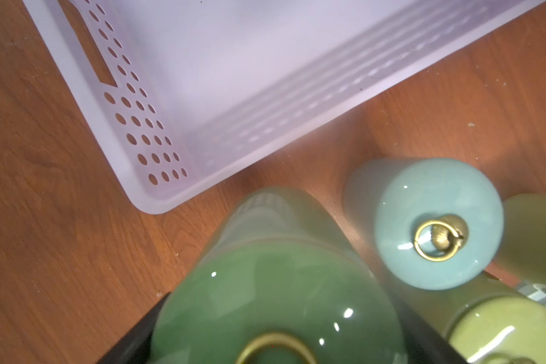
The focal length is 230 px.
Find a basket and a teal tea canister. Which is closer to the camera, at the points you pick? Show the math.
Basket: at (236, 62), depth ~ 21.8 cm
Teal tea canister: at (424, 208), depth ~ 13.3 cm
Comparison: 13.3 < 21.8
Answer: teal tea canister
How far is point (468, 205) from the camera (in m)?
0.13
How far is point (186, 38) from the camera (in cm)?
21.7
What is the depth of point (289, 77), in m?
0.22
